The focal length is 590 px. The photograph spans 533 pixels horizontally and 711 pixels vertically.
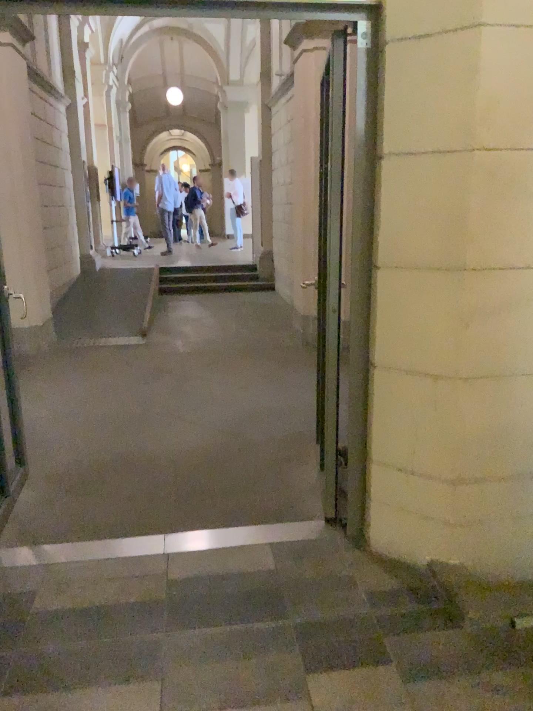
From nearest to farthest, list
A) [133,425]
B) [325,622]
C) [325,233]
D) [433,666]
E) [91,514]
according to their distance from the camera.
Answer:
[433,666] → [325,622] → [91,514] → [325,233] → [133,425]

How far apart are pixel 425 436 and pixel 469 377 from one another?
0.96 feet

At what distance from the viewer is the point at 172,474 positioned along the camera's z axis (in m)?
3.34

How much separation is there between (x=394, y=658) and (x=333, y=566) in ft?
1.78

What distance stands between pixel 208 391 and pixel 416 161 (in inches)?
118

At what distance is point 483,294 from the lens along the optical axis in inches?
84.2

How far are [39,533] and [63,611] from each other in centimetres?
61

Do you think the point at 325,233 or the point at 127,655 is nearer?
the point at 127,655

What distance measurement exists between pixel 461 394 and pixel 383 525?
706 mm

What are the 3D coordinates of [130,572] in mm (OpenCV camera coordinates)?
(-556, 925, 2443)

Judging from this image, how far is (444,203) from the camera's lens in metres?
2.09

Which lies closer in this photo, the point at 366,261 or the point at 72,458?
the point at 366,261

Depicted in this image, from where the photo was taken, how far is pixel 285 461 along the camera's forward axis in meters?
3.50

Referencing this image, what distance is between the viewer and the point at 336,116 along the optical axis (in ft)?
9.41

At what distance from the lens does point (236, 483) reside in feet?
10.6

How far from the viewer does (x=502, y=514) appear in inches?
93.1

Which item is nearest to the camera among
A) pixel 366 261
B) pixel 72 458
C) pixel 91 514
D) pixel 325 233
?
pixel 366 261

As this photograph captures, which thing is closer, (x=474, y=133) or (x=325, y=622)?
(x=474, y=133)

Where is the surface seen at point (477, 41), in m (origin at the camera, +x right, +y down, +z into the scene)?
(0.70, -1.01, 1.95)

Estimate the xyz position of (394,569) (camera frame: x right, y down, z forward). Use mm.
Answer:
(529, 910, 2434)

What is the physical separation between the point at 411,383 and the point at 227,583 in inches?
42.4

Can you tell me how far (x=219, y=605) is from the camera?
7.33ft

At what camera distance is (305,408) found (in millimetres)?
4422
